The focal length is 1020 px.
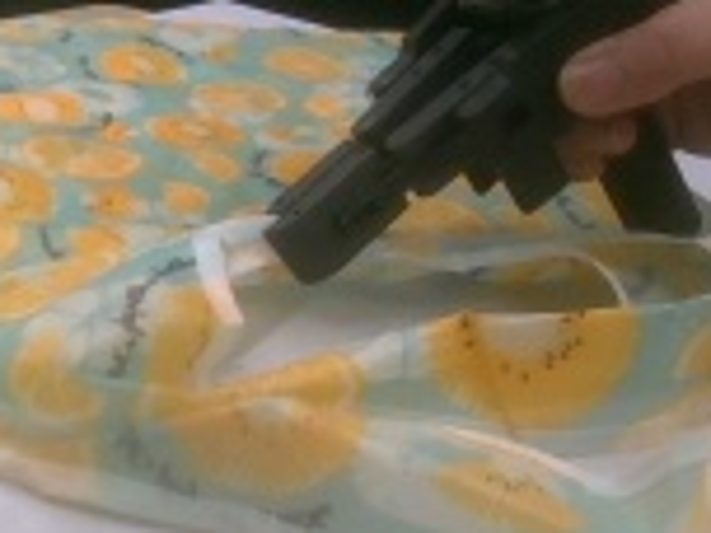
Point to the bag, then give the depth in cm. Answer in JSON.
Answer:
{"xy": [479, 390], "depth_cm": 22.7}

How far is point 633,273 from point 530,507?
129mm

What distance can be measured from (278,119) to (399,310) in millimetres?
173

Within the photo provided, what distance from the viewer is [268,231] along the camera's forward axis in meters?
0.303

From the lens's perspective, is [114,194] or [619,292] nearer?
[619,292]

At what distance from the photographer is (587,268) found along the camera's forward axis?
325 millimetres

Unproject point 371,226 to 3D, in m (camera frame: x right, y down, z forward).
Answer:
(0.004, -0.011, 0.302)

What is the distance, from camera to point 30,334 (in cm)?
23.2

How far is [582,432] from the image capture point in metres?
0.229

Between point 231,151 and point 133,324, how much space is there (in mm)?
189

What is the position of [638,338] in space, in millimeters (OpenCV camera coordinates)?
(58, 16, 229)

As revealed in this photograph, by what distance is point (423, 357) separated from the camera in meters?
0.225

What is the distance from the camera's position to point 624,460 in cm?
22.2

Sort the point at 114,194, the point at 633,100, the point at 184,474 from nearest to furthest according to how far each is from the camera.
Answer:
1. the point at 184,474
2. the point at 633,100
3. the point at 114,194

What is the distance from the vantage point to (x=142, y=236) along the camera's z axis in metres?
0.333

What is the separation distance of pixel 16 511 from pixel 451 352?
0.333 ft

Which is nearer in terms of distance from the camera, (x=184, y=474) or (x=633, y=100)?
(x=184, y=474)

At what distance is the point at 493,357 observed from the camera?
22.6cm
